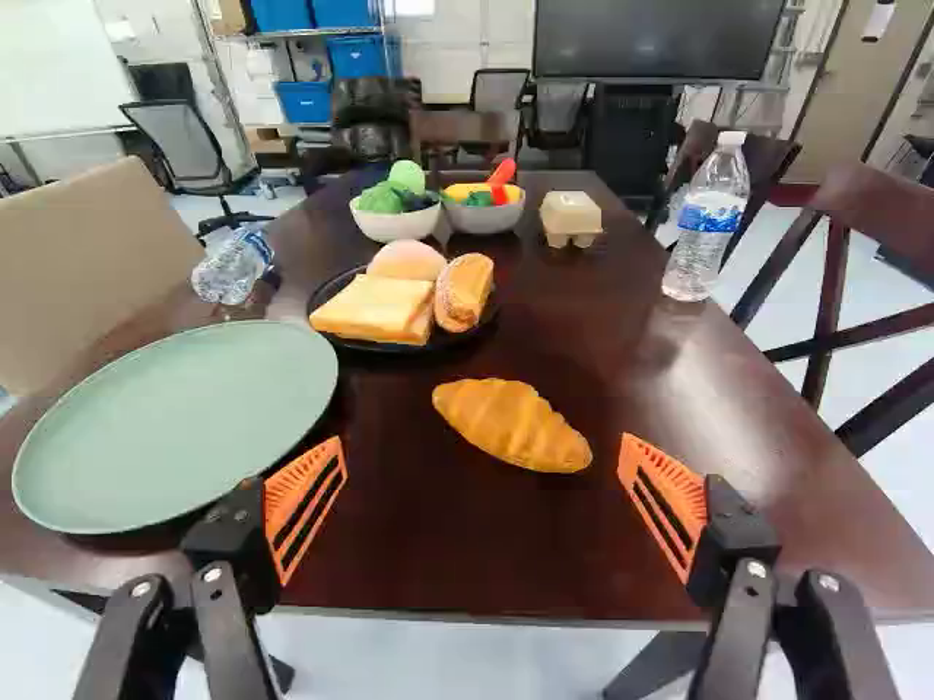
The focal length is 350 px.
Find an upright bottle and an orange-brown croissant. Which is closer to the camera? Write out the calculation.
Upright bottle: at (708, 219), depth ≈ 41.0 cm
Orange-brown croissant: at (511, 425), depth ≈ 26.4 cm
Depths: 26.4 < 41.0
Answer: orange-brown croissant
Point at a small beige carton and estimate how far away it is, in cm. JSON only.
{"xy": [571, 219], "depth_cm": 59.1}
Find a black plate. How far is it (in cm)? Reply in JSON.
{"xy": [396, 343], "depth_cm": 38.4}
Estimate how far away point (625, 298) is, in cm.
48.4
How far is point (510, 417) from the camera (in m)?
0.266
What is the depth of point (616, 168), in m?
2.967
